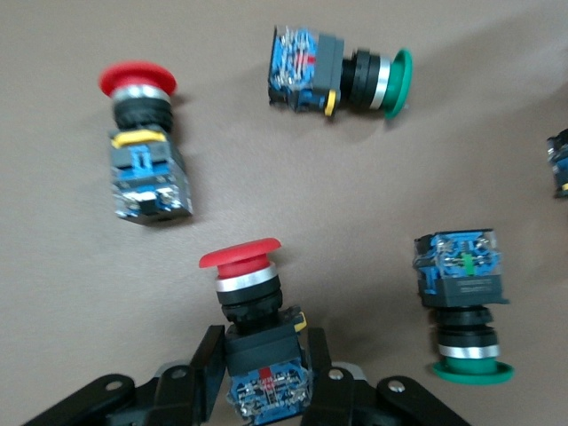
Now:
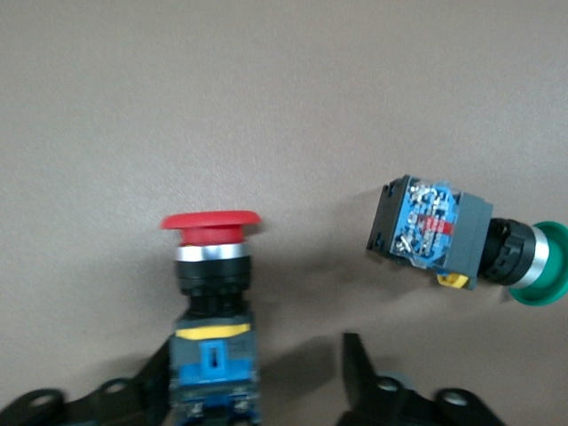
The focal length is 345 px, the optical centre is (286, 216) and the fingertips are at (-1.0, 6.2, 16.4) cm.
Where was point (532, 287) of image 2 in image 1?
[387, 101]
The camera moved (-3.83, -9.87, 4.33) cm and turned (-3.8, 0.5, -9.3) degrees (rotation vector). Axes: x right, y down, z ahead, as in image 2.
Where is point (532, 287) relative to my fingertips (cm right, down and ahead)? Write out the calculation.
In image 1: (387, 101)
Lens distortion: small
With the camera's turn undone = (387, 101) rotated by (3.8, -0.5, 9.3) degrees = (406, 94)
Parallax in y = 94 − 287 = -193 px
Pixels from centre = 94 − 216 = -122 px
Depth = (focal length × move down − pixels from centre × move ahead) / parallax = (345 × (-9.87) − (-122) × 4.33) / (-193) = (-3405.15 − (-528.26)) / (-193) = -2876.89 / (-193) = 14.9 cm
Right of the camera = (x − centre x) × depth / focal length = (532 − 286) × 14.9 / 345 = 10.6 cm
Down from the camera = (y − centre y) × depth / focal length = (287 − 216) × 14.9 / 345 = 3.1 cm
From the fingertips = (right, down, depth) − fingertips = (10.6, 3.1, 14.9) − (-1.0, 6.2, 16.4) = (11.6, -3.1, -1.5) cm
Would closing now pinch that exact spot? no
